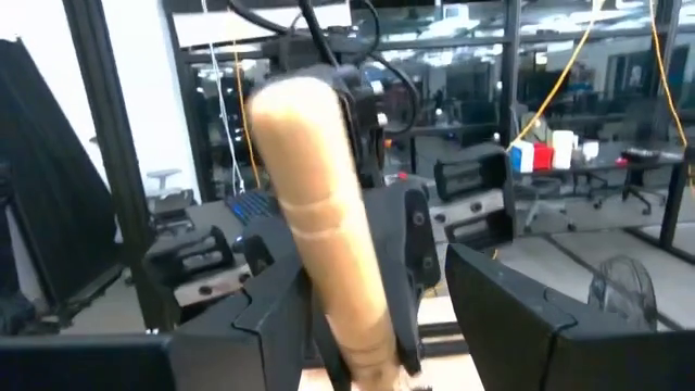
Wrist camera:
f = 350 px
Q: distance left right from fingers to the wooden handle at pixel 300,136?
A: 2.0 cm to the left to line up with the wooden handle at pixel 300,136.
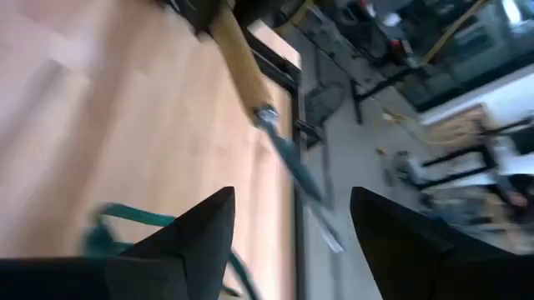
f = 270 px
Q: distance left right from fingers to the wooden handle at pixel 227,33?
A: 3.7 cm to the left to line up with the wooden handle at pixel 227,33.
